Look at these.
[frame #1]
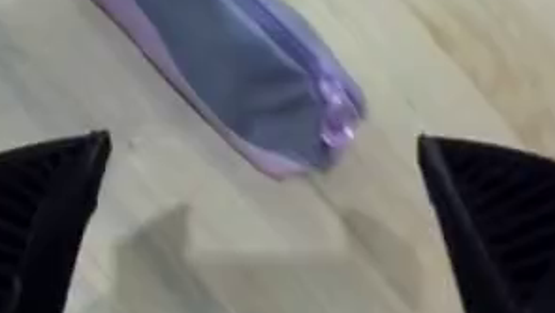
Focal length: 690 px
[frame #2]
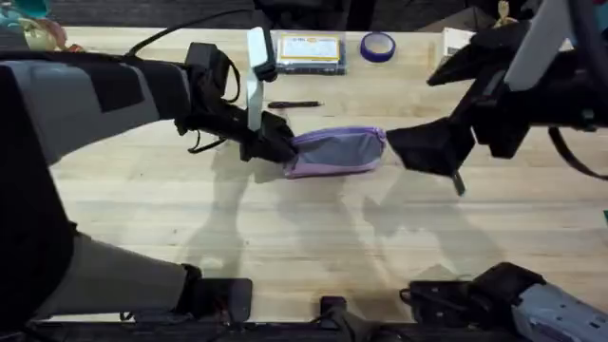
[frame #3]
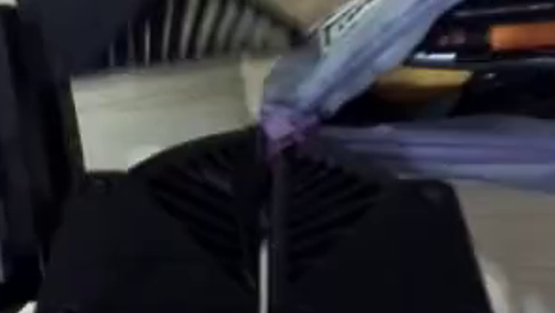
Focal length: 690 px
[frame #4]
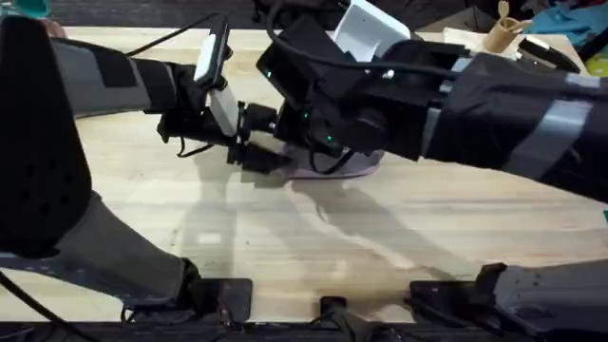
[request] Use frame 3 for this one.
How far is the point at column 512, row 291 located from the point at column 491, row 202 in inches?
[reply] The direct distance between the point at column 512, row 291 and the point at column 491, row 202 works out to 1.6 in.
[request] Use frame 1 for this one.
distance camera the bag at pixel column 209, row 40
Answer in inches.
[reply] The distance between the camera and the bag at pixel column 209, row 40 comes out to 15.6 in.
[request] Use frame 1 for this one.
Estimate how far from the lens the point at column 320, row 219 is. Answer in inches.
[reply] The distance between the lens and the point at column 320, row 219 is 18.4 in.
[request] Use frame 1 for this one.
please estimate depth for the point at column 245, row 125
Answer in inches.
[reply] The point at column 245, row 125 lies at roughly 16.6 in from the camera.
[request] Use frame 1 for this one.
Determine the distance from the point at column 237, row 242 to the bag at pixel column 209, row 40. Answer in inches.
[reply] Straight-line distance, the point at column 237, row 242 to the bag at pixel column 209, row 40: 5.5 in.
